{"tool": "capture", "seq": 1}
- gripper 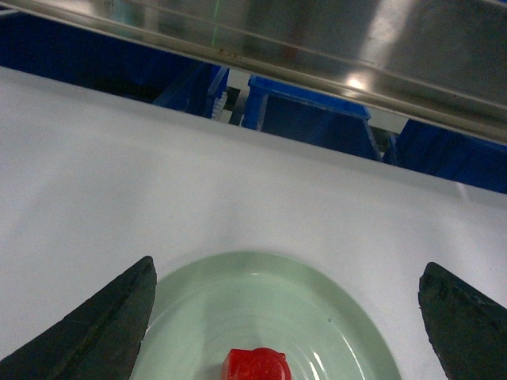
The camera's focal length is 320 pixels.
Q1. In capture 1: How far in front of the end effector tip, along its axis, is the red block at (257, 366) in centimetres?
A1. 1.0 centimetres

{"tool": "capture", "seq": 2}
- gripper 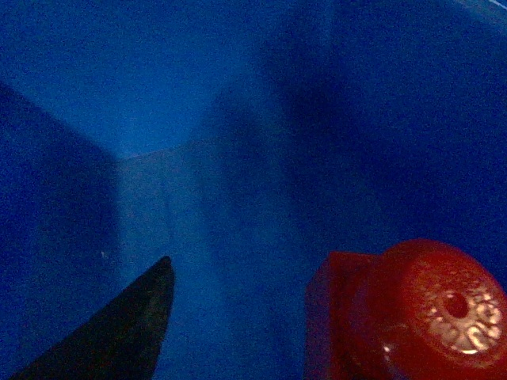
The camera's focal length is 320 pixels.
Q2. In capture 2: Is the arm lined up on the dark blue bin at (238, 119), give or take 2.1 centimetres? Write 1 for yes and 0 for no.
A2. 0

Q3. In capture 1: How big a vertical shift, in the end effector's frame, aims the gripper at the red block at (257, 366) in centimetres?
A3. Down by 7.1 centimetres

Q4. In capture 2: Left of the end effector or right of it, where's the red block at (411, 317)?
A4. Right

